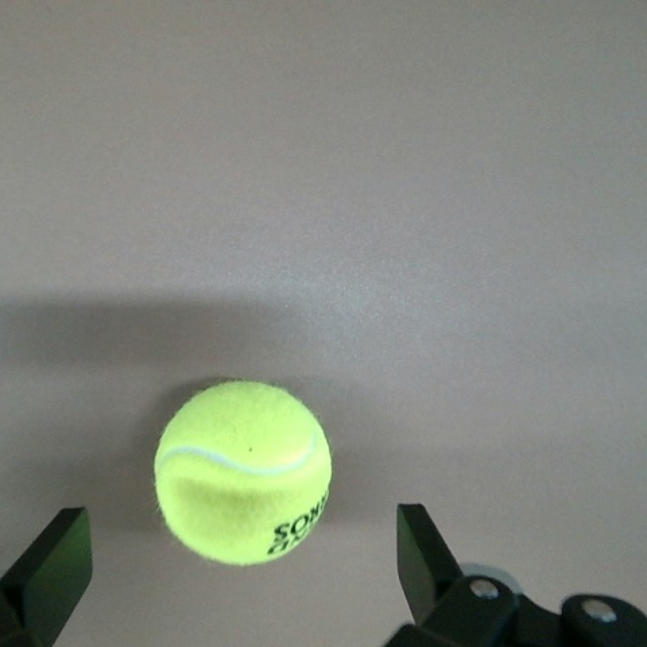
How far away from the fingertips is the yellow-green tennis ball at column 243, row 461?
1.8 centimetres
